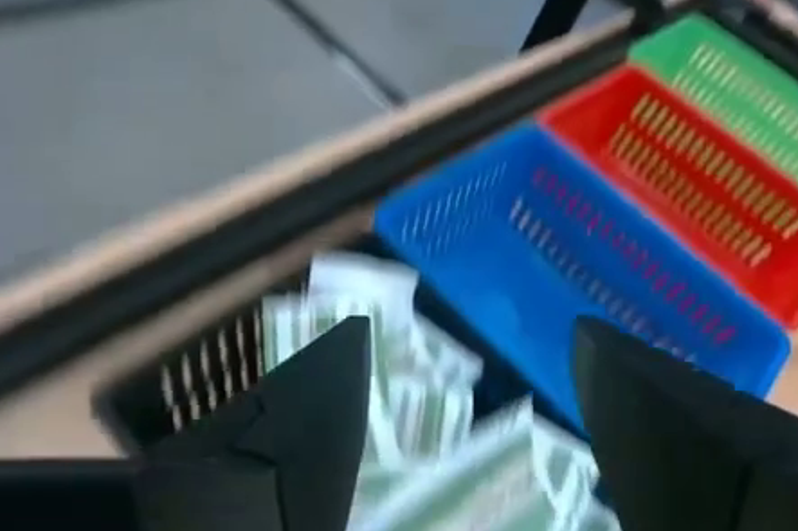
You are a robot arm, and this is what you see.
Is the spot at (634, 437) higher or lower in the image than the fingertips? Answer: Lower.
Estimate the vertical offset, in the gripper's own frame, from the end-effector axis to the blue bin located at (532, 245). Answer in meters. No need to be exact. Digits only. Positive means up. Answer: -0.05
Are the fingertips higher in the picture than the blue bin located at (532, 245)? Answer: No.
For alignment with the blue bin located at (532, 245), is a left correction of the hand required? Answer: No.
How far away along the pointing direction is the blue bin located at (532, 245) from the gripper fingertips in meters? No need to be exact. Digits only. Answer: 0.20
